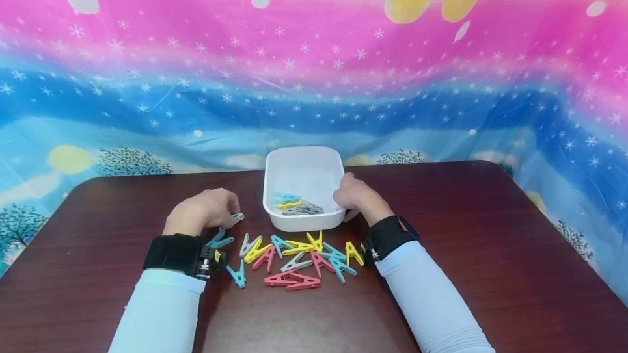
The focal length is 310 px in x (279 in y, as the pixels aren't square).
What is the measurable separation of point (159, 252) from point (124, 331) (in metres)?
0.101

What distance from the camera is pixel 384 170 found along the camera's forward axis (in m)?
0.782

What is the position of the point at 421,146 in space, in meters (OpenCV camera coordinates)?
(0.264, -0.083, 0.739)

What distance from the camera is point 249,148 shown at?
2.294 feet

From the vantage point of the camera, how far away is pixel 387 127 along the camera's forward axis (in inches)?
26.65

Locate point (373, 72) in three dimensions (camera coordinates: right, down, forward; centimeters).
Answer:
(10.6, -20.5, 54.6)

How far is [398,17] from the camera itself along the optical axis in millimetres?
474

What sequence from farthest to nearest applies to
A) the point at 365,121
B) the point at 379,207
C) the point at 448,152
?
the point at 448,152
the point at 365,121
the point at 379,207

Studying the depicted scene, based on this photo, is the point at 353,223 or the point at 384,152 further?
the point at 384,152

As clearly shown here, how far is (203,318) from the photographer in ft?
1.501

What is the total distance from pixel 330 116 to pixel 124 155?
0.442 metres

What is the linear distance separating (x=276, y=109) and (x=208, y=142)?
0.562 ft

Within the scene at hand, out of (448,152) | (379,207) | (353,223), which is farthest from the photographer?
(448,152)

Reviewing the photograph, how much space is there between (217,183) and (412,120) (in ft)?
1.548

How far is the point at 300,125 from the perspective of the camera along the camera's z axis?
0.651 metres

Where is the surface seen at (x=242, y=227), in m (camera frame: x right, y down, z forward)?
(-0.137, 0.111, 0.599)

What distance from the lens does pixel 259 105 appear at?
0.607 m

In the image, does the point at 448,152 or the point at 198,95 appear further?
the point at 448,152

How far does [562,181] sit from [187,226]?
0.682 meters

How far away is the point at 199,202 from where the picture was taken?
1.570 feet

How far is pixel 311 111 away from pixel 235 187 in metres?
0.257

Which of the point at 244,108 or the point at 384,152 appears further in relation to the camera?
the point at 384,152

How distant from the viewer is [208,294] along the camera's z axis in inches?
19.23
